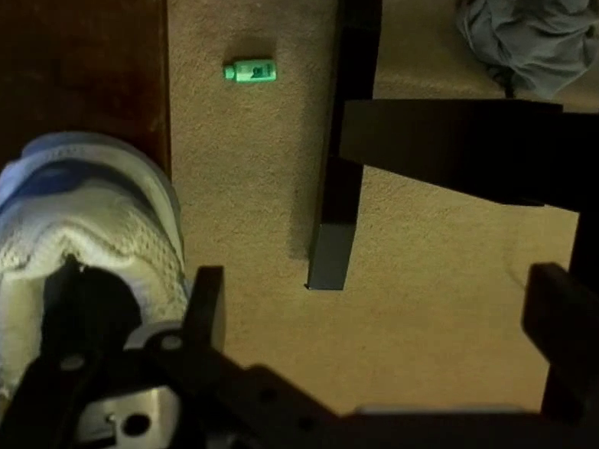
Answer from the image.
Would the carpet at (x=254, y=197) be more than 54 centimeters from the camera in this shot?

yep

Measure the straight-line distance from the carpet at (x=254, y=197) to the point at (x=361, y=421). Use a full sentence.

In the real scene, the carpet at (x=254, y=197) and the point at (x=361, y=421) are separated by 104.2 centimeters, point to point.

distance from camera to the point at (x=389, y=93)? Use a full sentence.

Measured from the camera, the point at (x=389, y=93) is 113.8 centimeters away.

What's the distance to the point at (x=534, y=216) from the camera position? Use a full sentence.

The distance between the lens and the point at (x=534, y=216) is 131.6 centimeters.

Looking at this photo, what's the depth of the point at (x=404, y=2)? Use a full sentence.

The point at (x=404, y=2) lies at roughly 111.0 centimeters from the camera.

